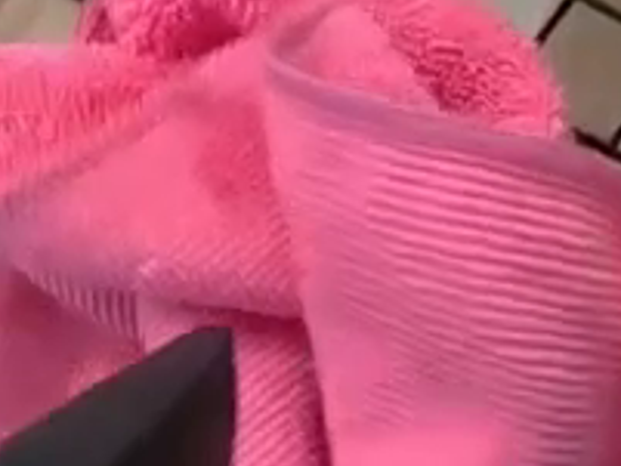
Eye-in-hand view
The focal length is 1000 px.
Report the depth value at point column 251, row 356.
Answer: Point column 251, row 356 sits about 16.3cm away.
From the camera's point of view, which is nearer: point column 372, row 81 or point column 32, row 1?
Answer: That would be point column 372, row 81.
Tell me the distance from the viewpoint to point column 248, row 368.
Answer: Maybe 16.3cm.
